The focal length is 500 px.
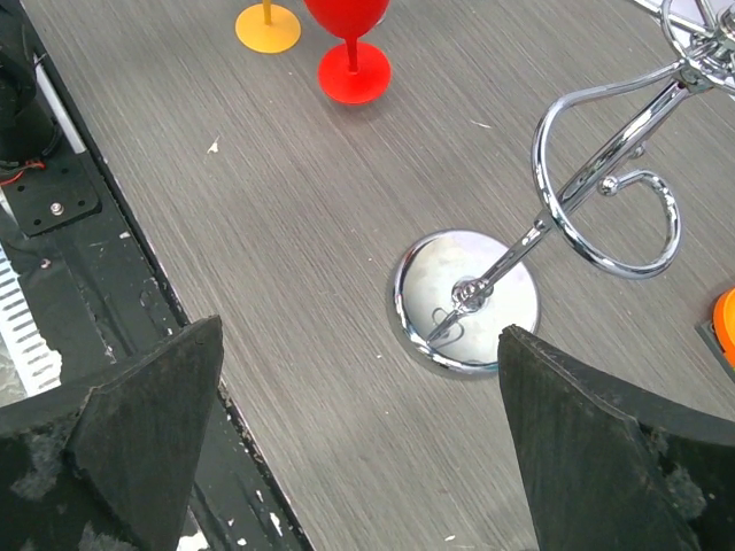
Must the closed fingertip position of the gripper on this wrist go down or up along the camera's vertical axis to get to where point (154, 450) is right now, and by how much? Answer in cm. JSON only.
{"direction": "down", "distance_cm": 2.0}

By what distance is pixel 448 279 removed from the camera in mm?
468

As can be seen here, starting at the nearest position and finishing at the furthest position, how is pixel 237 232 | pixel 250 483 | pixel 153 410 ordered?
pixel 153 410, pixel 250 483, pixel 237 232

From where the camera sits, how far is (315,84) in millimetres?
553

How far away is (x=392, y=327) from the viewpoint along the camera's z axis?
460 millimetres

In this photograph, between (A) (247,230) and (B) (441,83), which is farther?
(B) (441,83)

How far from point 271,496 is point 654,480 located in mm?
377

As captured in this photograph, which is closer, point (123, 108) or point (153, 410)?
point (153, 410)

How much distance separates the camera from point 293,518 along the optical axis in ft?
1.29

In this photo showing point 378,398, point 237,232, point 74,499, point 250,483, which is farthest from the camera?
point 237,232

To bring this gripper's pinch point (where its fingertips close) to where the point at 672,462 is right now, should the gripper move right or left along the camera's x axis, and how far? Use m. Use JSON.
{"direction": "right", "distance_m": 0.044}

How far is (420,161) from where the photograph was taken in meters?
0.53

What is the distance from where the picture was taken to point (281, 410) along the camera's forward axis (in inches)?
16.58

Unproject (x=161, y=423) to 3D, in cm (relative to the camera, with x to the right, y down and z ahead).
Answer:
(-4.5, 3.2, 10.7)

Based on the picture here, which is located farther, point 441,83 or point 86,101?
point 441,83

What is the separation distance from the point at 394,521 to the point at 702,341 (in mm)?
357

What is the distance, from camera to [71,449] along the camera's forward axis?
0.244 ft

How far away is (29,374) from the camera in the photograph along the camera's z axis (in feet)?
1.32

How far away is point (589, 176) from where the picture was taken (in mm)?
227

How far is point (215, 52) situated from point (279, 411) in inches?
15.73

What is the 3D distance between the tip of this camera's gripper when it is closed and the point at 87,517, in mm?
85

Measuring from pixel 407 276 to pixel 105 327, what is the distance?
0.27 m

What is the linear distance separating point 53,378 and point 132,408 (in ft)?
1.25

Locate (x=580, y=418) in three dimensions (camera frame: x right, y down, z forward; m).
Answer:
(0.040, 0.027, 0.093)

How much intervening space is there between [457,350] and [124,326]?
29.2cm

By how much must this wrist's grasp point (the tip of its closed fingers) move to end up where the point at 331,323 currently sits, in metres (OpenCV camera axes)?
(-0.030, 0.026, 0.305)

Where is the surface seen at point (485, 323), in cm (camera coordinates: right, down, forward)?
(10.8, 4.4, 45.6)
